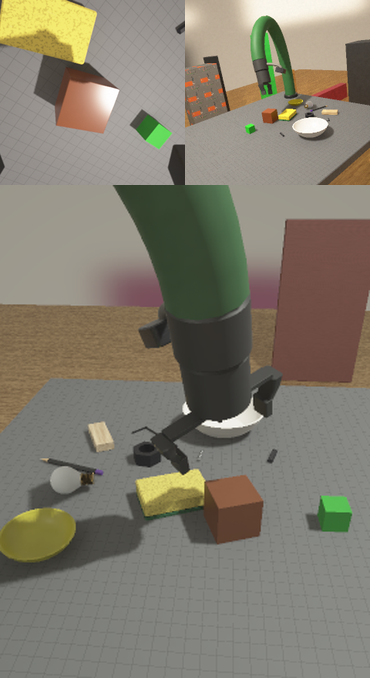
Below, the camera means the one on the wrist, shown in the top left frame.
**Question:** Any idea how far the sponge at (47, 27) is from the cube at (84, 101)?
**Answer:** Roughly 8.3 cm in a straight line.

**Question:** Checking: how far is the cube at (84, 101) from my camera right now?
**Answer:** Roughly 18.2 cm from the viewpoint.

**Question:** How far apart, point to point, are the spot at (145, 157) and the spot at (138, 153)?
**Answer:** Best guess: 1.8 cm.

